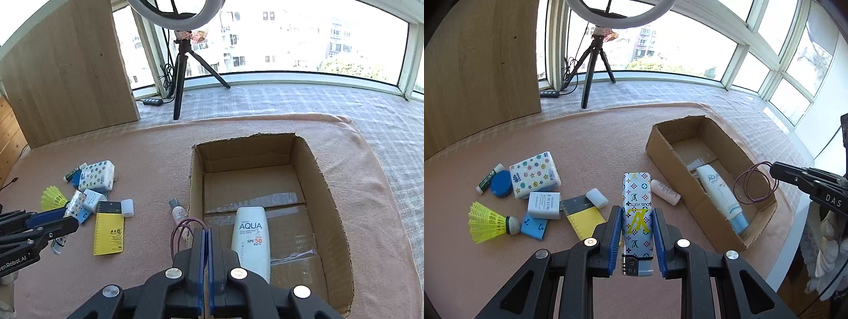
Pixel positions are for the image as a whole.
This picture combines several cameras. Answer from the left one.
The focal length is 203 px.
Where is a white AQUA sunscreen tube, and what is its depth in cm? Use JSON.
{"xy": [252, 239], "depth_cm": 22.9}
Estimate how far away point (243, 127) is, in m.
0.409
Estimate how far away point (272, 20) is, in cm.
41.5
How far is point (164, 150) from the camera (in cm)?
40.6
